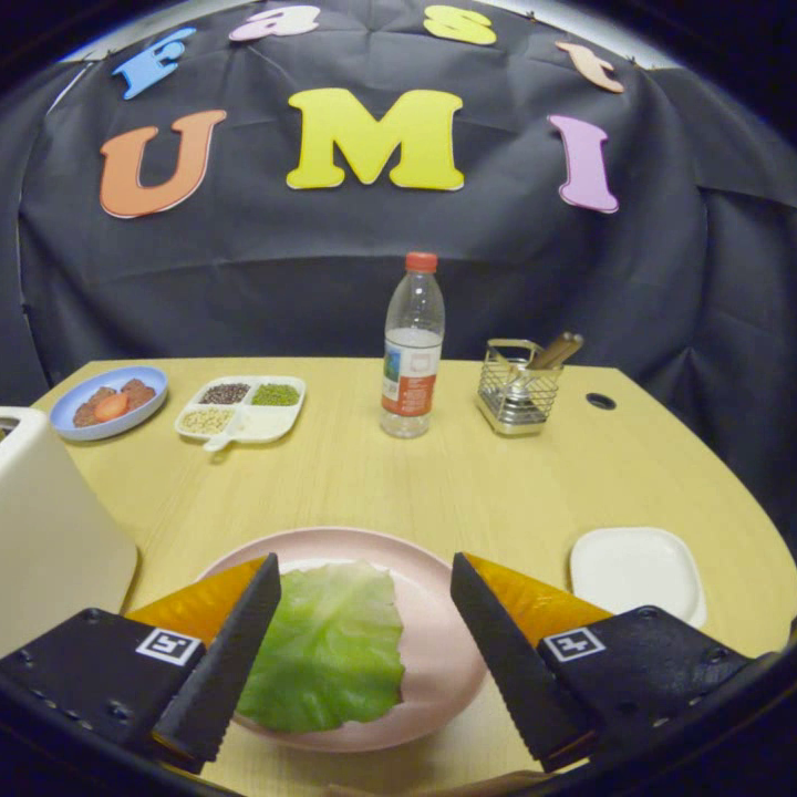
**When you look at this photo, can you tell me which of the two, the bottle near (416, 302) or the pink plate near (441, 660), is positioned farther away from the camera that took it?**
the bottle

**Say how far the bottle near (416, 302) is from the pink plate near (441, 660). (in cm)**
35.6 centimetres

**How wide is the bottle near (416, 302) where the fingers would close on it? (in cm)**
5.8 centimetres

